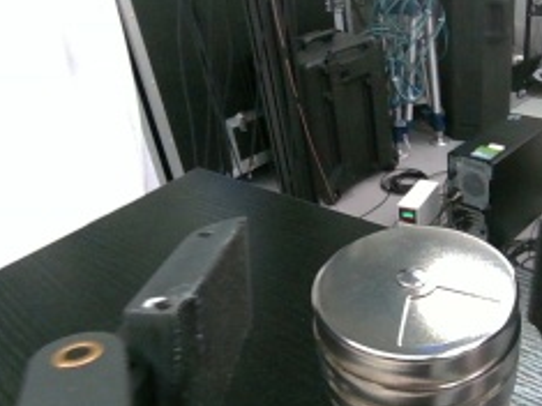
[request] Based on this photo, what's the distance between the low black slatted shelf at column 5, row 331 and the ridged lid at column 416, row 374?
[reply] Approx. 22.0 cm.
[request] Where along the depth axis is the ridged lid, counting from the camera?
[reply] Approx. 8.6 cm.
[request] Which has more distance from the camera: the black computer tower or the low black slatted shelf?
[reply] The black computer tower.
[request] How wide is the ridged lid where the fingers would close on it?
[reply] Approx. 3.8 cm.
